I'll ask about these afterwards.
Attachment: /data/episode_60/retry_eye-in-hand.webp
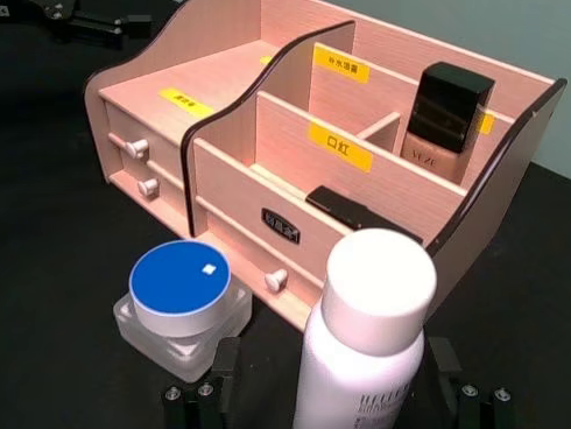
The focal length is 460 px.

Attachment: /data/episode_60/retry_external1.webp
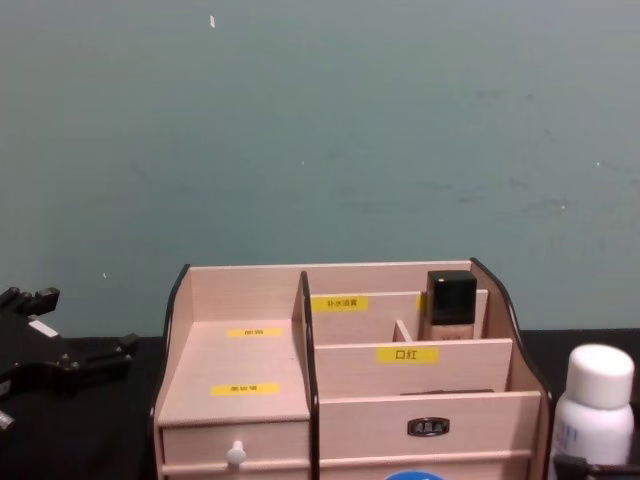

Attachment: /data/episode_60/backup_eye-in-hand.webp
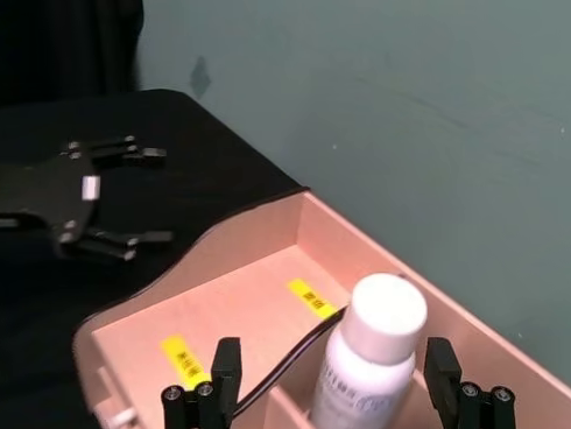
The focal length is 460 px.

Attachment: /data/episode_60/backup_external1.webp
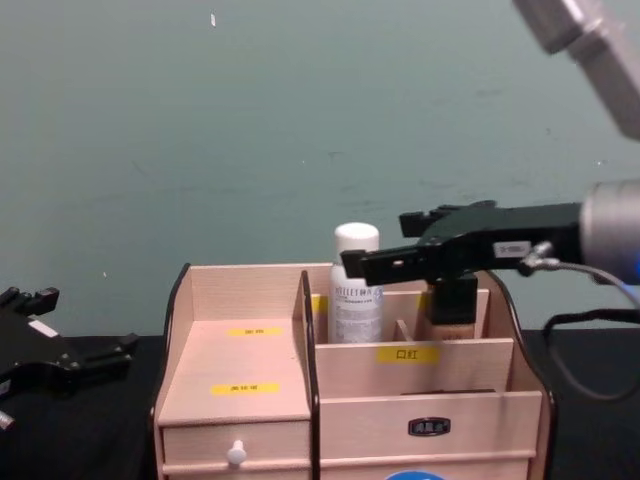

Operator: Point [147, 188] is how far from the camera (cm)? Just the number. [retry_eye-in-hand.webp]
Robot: 35.9
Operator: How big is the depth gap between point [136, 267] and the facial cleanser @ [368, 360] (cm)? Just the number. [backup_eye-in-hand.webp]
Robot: 26.7
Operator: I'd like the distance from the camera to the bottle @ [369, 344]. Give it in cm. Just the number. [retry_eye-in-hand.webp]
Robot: 14.0
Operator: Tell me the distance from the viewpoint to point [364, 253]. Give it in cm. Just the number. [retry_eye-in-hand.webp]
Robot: 14.5
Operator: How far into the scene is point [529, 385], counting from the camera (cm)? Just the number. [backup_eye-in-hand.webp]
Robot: 25.2
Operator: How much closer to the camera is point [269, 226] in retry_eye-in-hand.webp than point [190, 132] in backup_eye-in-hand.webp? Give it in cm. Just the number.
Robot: 45.5
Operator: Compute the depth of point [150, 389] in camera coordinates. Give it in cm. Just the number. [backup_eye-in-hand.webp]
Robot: 27.4
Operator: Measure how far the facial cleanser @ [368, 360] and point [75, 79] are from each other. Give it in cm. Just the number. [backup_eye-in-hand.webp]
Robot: 91.1
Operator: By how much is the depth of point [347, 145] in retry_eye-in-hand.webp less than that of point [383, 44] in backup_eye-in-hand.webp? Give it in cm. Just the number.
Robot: 18.6
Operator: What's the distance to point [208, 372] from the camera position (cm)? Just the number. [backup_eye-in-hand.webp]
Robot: 28.7
